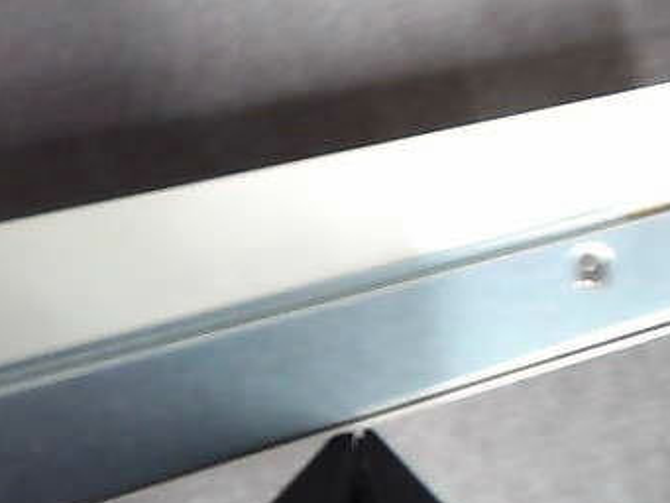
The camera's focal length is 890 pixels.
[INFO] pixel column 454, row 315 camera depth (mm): 138
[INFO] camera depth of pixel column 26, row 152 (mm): 164
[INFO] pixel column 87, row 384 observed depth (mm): 122
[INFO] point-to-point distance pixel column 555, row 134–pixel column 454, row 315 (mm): 36
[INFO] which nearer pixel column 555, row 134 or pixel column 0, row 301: pixel column 0, row 301
